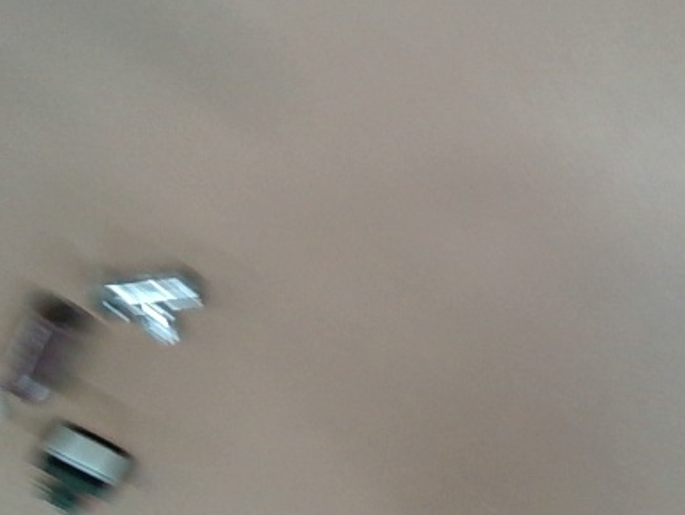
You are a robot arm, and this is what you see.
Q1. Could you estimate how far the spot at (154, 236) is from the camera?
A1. 42.3cm.

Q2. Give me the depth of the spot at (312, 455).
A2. 46.2cm.

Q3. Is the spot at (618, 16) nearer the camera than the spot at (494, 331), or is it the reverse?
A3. The spot at (618, 16).

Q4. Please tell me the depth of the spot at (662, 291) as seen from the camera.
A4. 39.9cm.

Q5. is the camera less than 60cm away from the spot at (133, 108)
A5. Yes.

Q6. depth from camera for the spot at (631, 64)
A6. 36.2cm.

